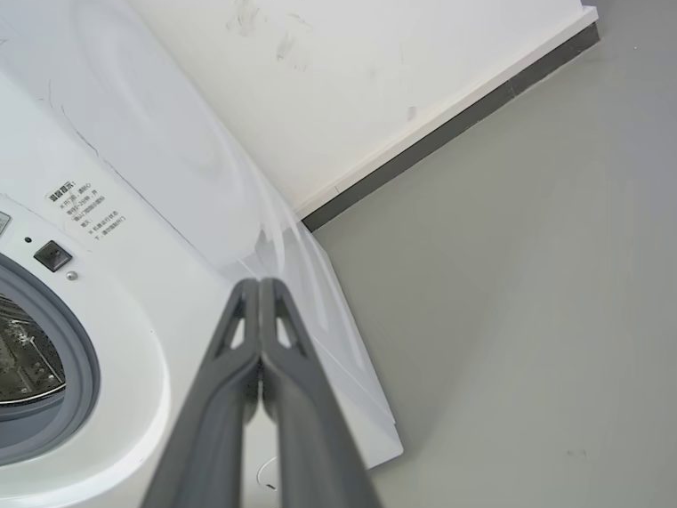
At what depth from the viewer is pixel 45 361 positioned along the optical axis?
0.686m

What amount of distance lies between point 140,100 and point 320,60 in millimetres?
523

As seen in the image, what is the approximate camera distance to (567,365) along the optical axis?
0.578 metres

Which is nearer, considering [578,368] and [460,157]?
[578,368]

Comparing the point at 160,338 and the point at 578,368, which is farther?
the point at 578,368

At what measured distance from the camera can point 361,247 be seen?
3.071 ft

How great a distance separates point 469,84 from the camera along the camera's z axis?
0.959m

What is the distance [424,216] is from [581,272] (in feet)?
1.017

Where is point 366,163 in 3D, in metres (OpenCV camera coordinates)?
(0.056, -0.199, 0.995)

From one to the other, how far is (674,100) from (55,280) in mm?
907

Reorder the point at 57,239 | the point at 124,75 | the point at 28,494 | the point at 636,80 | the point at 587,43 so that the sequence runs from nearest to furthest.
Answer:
the point at 57,239 < the point at 124,75 < the point at 28,494 < the point at 636,80 < the point at 587,43

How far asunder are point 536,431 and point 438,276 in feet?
0.972

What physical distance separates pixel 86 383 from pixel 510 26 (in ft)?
3.138

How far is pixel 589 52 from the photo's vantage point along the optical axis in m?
0.972

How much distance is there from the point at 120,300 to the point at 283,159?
25.73 inches

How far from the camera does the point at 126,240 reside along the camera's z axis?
0.311 m

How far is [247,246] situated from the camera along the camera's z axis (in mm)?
470

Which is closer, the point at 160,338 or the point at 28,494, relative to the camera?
the point at 160,338

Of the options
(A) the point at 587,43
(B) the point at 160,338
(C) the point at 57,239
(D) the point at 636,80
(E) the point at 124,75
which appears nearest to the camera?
(C) the point at 57,239

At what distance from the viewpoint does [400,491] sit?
56.3cm

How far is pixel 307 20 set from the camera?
0.827 m

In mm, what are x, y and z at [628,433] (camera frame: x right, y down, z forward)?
(294, 185, 499)

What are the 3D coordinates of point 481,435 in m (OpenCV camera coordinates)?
(0.171, 0.221, 0.567)
